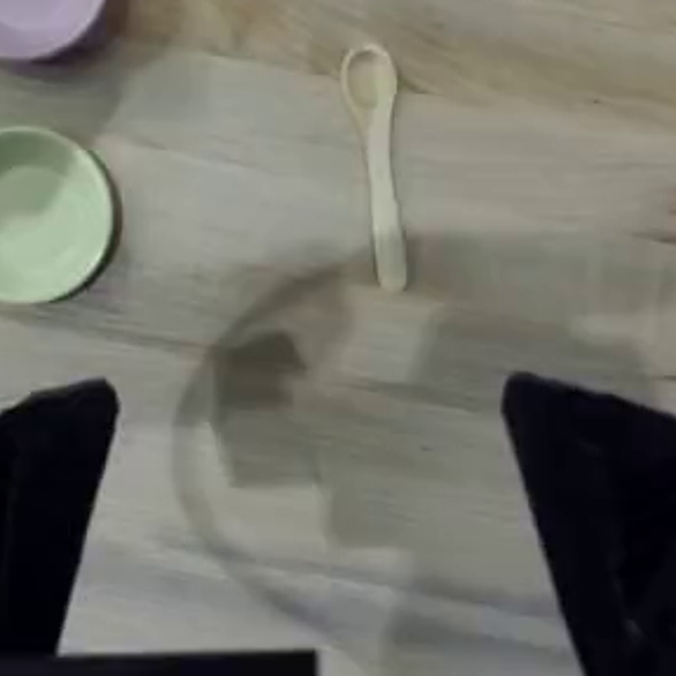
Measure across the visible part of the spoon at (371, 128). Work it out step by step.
True size ≈ 10.9 cm
Endpoints: (367, 40), (379, 284)
Size in the image = √((379 - 367)² + (284 - 40)²) = 244 px
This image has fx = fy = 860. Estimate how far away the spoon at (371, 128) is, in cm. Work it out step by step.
Distance from the camera = focal length × true size / size in the image = 860 × 10.9 / 244 = 38.4 cm
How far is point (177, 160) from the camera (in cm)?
39.0
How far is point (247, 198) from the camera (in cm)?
39.0
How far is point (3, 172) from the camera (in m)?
0.388
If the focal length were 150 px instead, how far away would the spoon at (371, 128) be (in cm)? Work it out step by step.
Distance from the camera = focal length × true size / size in the image = 150 × 10.9 / 244 = 6.7 cm
